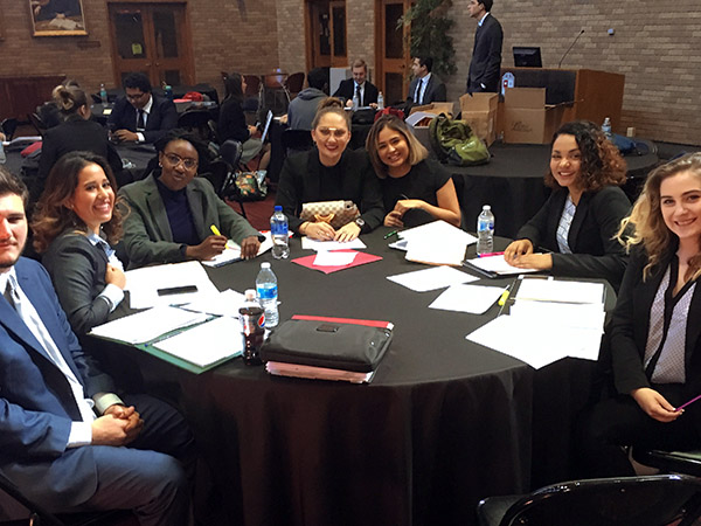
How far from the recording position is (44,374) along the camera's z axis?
71.4 inches

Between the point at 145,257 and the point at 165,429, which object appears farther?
the point at 145,257

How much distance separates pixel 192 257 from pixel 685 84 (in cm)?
696

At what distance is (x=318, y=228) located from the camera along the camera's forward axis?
3.17 m

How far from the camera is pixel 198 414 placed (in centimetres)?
193

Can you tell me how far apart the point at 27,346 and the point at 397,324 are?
3.59 feet

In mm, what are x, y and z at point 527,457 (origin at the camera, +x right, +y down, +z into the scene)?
(538, 591, 1985)

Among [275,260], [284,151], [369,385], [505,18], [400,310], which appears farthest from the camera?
[505,18]

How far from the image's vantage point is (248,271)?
2.71 metres

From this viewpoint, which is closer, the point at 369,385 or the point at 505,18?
the point at 369,385

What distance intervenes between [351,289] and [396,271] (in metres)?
0.29

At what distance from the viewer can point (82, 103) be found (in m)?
5.05

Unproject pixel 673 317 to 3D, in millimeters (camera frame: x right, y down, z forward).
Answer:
(1009, 170, 2041)

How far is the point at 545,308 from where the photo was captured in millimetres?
2258

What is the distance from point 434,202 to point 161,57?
1096cm

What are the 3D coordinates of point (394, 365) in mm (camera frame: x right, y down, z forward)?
(125, 291, 1862)

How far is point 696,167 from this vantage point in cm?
205

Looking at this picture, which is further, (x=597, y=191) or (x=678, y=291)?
(x=597, y=191)

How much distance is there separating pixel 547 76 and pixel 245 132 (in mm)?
3076

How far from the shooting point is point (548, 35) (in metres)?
8.95

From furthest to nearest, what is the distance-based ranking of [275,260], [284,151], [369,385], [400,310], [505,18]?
[505,18]
[284,151]
[275,260]
[400,310]
[369,385]

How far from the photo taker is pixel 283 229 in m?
3.02

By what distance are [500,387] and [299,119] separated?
5420 millimetres
